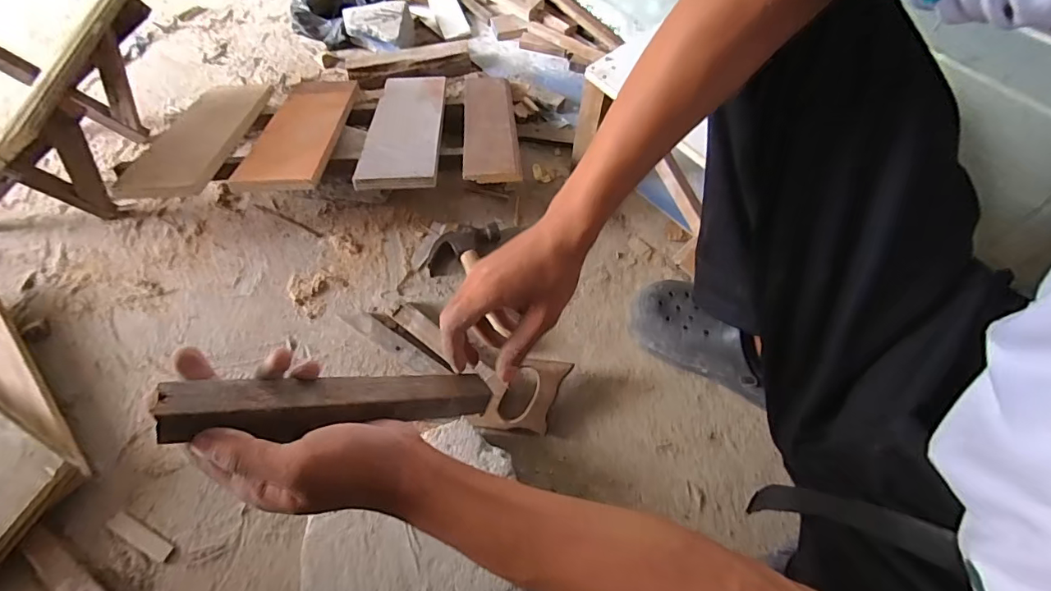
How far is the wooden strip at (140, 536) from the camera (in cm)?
57.8
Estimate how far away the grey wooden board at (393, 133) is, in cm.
77.3
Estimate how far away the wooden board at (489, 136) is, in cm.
80.9
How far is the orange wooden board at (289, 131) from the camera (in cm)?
77.8
